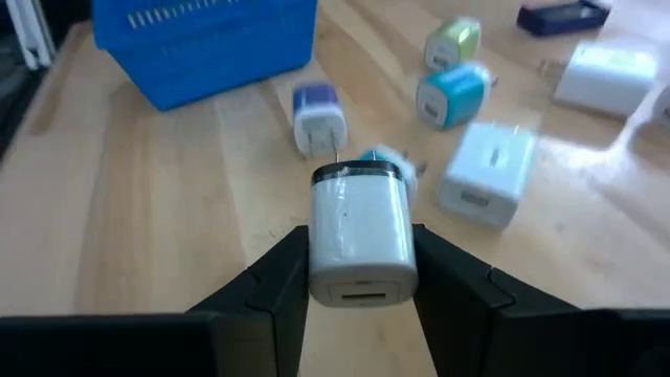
Measure longest side of the white wall charger located at column 360, row 233.
A: 4.4 cm
B: 1.6 cm
C: 2.6 cm
Answer: A
What's the biggest dimension of the purple-and-white charger located at column 315, row 115?
A: 17.4 cm
B: 4.4 cm
C: 8.7 cm
Answer: B
Before I do anything, I need to know how wide the purple-and-white charger located at column 315, row 115 is.
A: 5.8 cm
B: 2.8 cm
Answer: B
how wide the white wall charger located at column 360, row 233 is?
A: 11.1 cm
B: 2.8 cm
C: 22.0 cm
D: 5.6 cm
Answer: B
Depth check: which is nearer the camera, the teal charger located at column 453, row 93 or the white wall charger located at column 360, row 233?
A: the white wall charger
B: the teal charger
Answer: A
